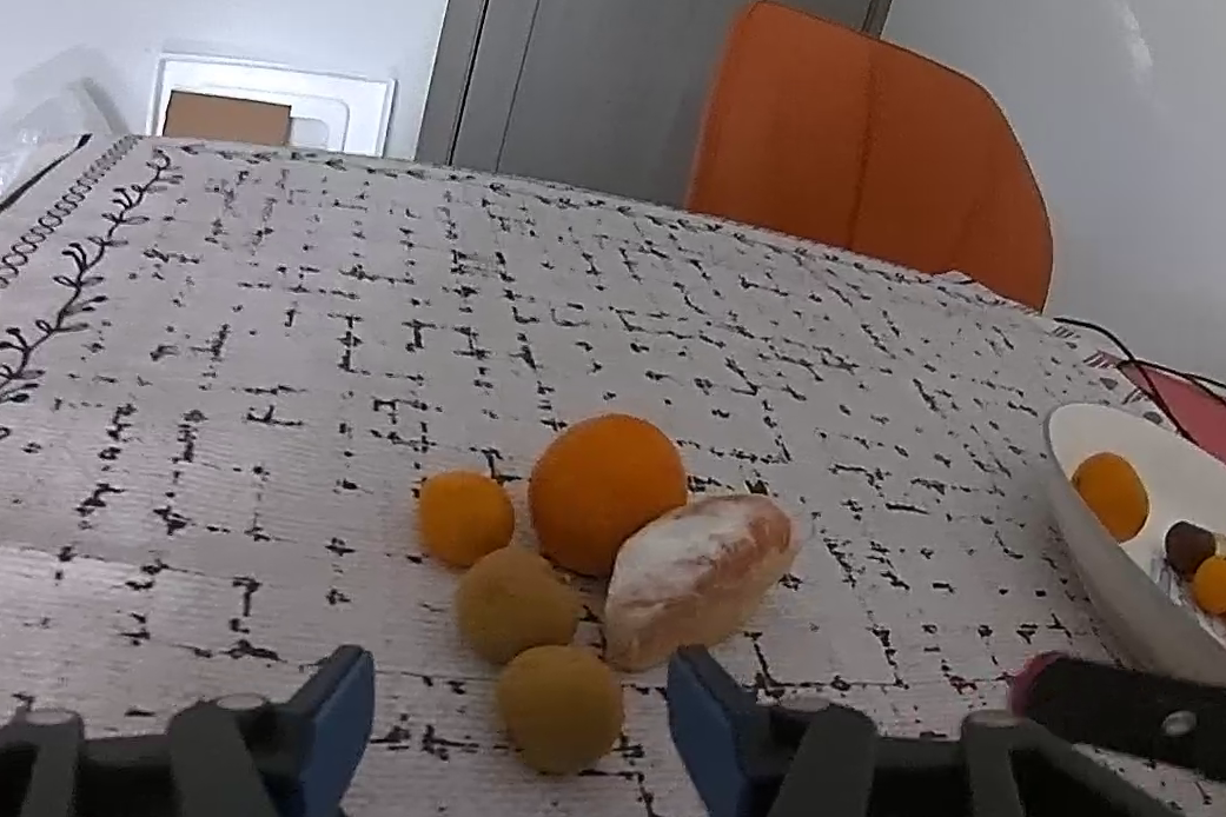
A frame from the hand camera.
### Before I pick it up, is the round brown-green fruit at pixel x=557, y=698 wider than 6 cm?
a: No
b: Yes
a: No

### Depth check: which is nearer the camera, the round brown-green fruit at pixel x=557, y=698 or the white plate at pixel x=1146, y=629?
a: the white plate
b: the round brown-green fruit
b: the round brown-green fruit

